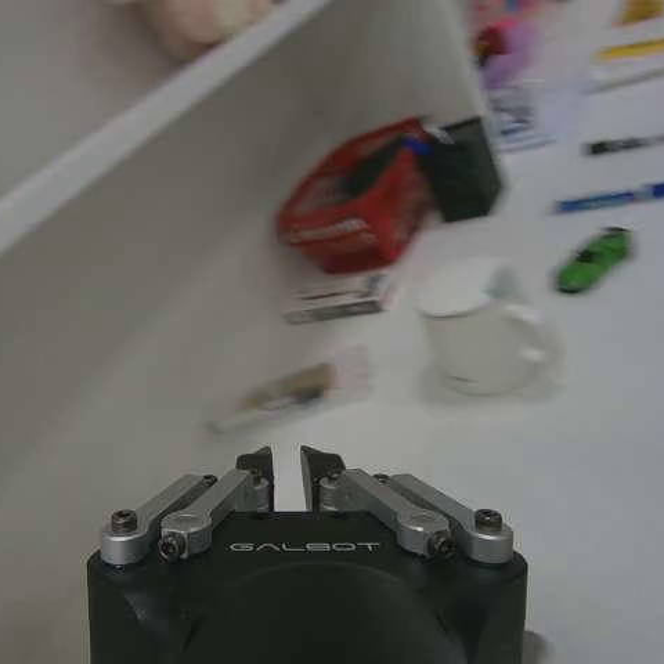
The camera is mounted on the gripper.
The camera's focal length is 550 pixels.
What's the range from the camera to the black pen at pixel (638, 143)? Roughly 65.7 centimetres from the viewpoint.
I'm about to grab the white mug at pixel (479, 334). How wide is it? I'd say 9.4 centimetres.
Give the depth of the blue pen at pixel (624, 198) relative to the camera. Around 58.4 centimetres.
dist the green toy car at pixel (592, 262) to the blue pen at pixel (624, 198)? Roughly 13.0 centimetres.
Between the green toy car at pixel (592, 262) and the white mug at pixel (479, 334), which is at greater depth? The green toy car is further.
